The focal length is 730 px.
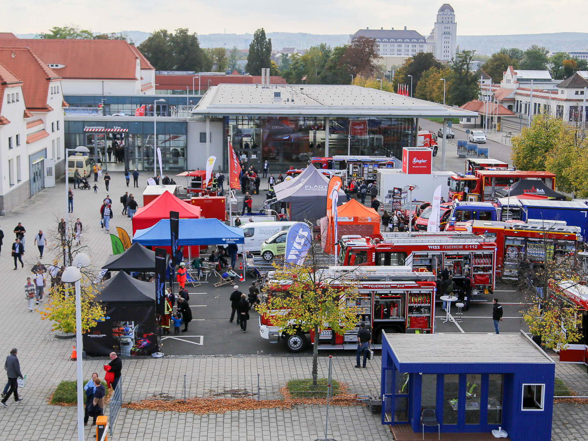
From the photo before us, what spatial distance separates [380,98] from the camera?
201ft

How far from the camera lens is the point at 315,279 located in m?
19.2

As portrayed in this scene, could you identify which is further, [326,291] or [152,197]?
[152,197]

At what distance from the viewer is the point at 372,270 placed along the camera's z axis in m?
21.6

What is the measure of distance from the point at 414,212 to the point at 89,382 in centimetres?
2334

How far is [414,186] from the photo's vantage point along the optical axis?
39.3 m

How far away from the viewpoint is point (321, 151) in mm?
52584

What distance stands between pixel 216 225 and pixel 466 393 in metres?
15.2

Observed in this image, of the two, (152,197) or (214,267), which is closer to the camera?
(214,267)

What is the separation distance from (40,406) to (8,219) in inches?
902

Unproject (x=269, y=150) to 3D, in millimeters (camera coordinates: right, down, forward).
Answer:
(-1728, -4964, 52308)

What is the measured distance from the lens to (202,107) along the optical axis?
5198 centimetres

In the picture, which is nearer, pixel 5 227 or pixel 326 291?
pixel 326 291

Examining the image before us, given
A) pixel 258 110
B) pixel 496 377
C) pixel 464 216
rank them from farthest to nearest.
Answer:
pixel 258 110 > pixel 464 216 > pixel 496 377

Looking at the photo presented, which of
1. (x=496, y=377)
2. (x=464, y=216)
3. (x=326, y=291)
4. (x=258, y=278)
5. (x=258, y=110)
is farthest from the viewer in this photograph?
(x=258, y=110)

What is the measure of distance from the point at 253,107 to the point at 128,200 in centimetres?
1592

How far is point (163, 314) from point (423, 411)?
9.45 m

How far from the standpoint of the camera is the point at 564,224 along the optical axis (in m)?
28.5

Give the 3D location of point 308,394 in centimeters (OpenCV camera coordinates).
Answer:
(35, 412, 1742)

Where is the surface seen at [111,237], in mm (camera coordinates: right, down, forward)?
(-6464, 615, 26265)

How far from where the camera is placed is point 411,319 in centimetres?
2096

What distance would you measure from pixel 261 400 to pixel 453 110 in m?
39.7

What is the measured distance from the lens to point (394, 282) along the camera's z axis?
68.1 ft
